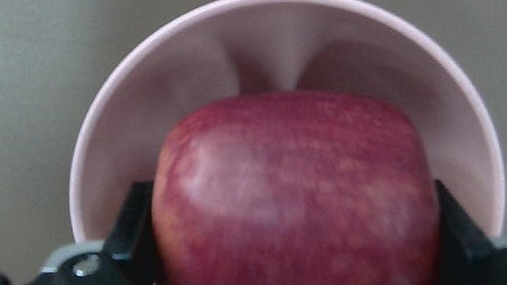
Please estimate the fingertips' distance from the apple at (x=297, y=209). About 1.7 inches.
